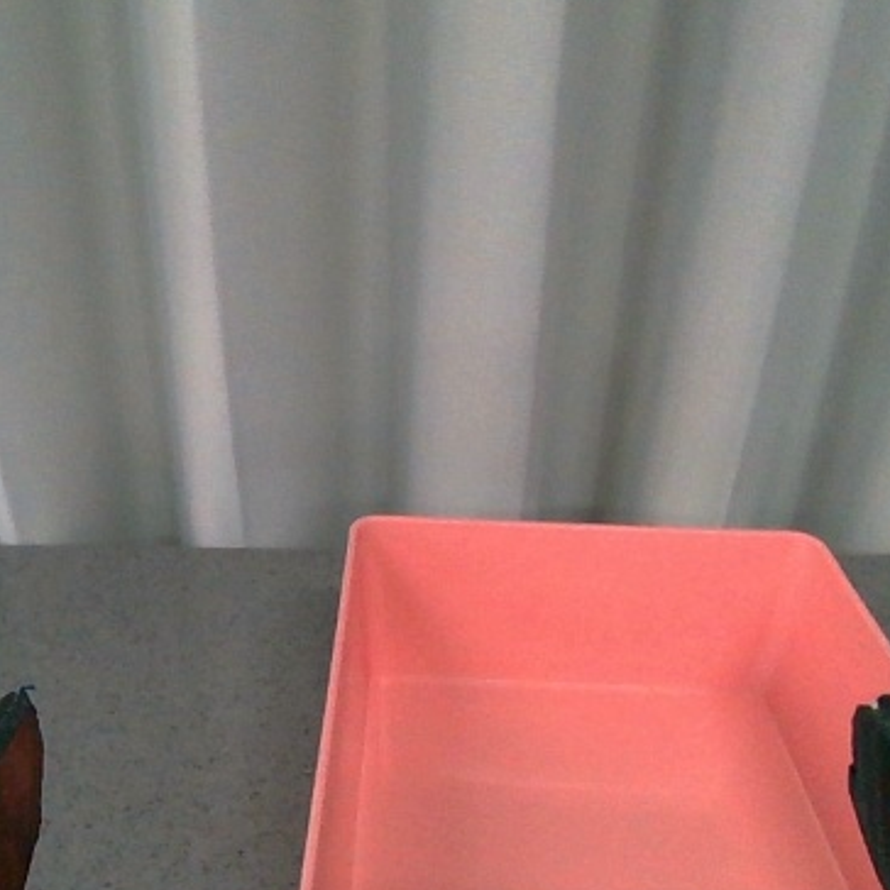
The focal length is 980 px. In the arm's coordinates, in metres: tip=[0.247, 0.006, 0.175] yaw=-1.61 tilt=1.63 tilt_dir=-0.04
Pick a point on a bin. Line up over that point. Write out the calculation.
Bin: at (595, 834)
Going straight down, the gripper lands: below the picture
Error right in the picture ≈ 0.099 m
Error up in the picture ≈ 0.259 m
Picture right, in the arm's axes = (cos(yaw), sin(yaw)) = (cos(-1.61), sin(-1.61)) = (-0.039, -0.999)
Picture up, in the arm's axes = (-sin(yaw), cos(yaw)) = (0.999, -0.039)
Move = error right × picture right + error up × picture up = 0.099 × (-0.039, -0.999) + 0.259 × (0.999, -0.039) = (0.255, -0.109) m
Goal = tip + move = (0.247, 0.006) + (0.255, -0.109) = (0.502, -0.103) m
Length of the move = √(0.255² + (-0.109)²) = 0.277 m
Lined up before the move (within 0.02 m)? 0.277 ≥ 0.02, so no
